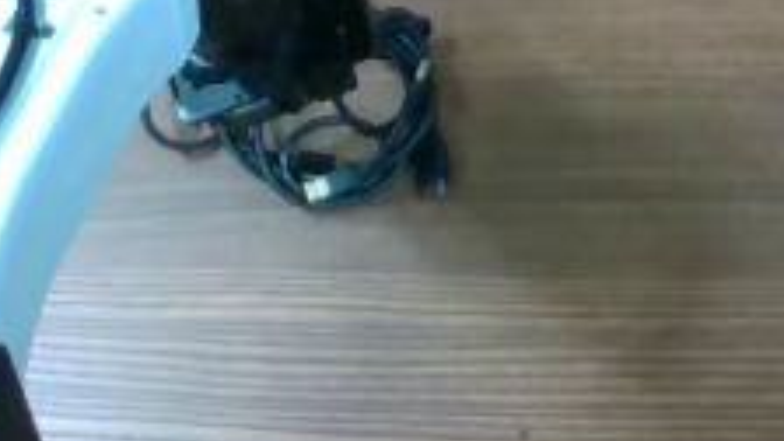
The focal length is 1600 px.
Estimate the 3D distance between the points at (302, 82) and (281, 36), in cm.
3.7
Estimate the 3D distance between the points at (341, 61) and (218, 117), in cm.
6.6
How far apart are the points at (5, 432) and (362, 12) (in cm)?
34.2
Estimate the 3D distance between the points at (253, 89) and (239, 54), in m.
0.047
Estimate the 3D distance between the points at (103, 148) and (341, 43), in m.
0.220
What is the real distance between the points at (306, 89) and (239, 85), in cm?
3.2
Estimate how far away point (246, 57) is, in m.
0.703
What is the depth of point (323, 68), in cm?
74.0
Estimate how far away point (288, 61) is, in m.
0.728
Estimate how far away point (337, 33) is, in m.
0.742
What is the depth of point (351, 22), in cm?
74.2
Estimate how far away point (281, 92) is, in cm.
74.5
